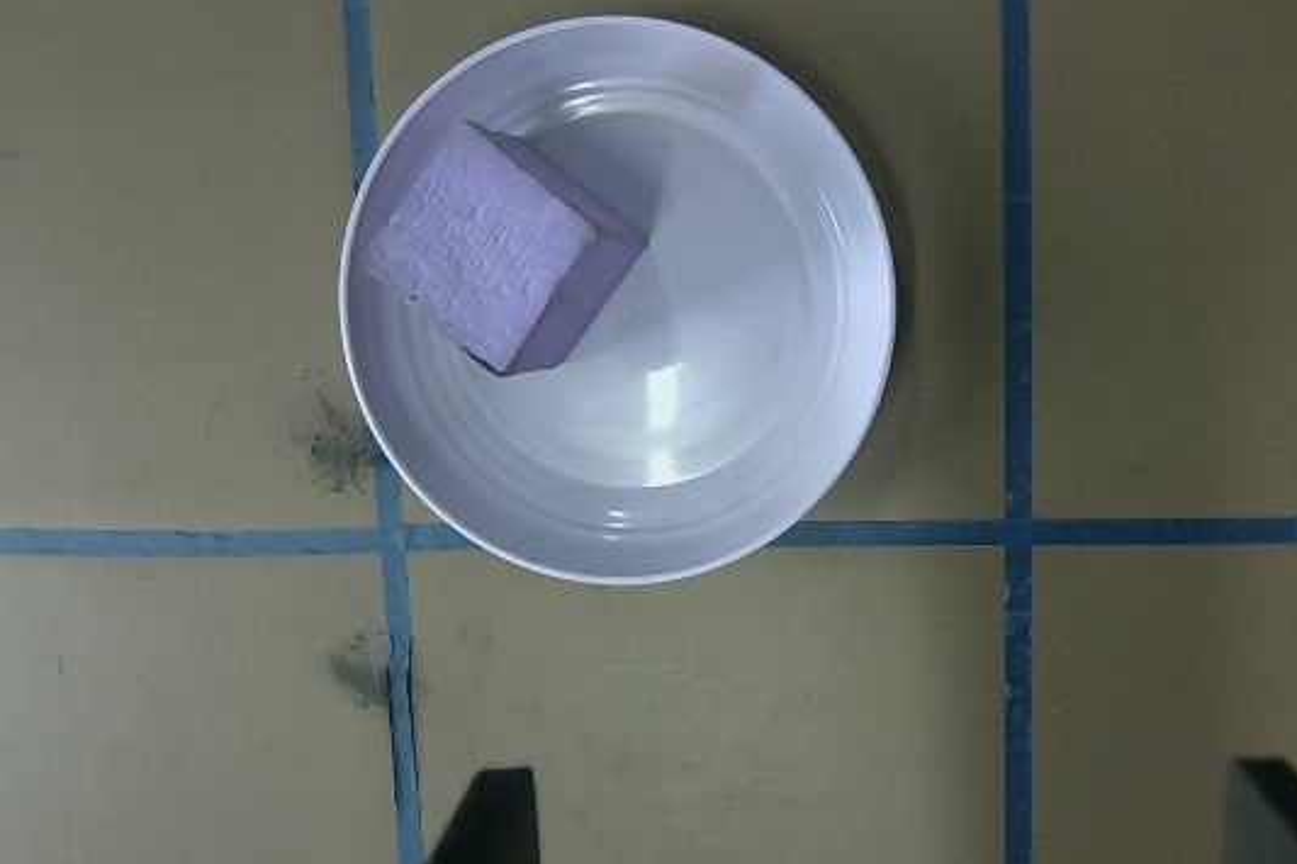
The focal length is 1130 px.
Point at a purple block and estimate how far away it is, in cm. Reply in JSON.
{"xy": [500, 247], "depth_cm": 35.9}
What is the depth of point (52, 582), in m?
0.457
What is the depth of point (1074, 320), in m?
0.406
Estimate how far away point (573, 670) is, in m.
0.439
